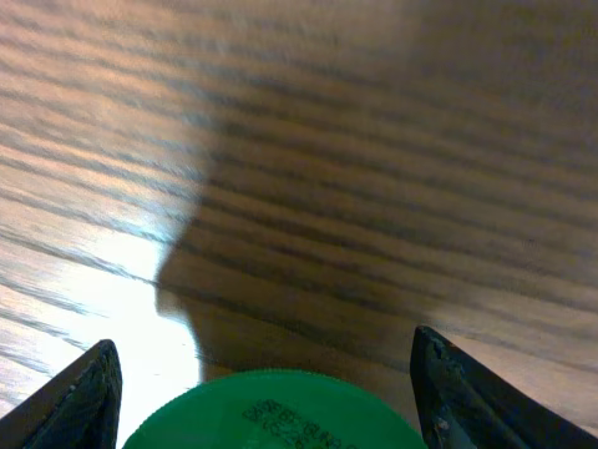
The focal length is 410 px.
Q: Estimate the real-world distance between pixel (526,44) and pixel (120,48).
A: 3.7 in
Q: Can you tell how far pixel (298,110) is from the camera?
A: 3.8 in
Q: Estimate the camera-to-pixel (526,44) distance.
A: 3.7 in
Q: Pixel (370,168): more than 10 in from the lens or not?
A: no
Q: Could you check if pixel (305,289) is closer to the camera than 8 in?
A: yes
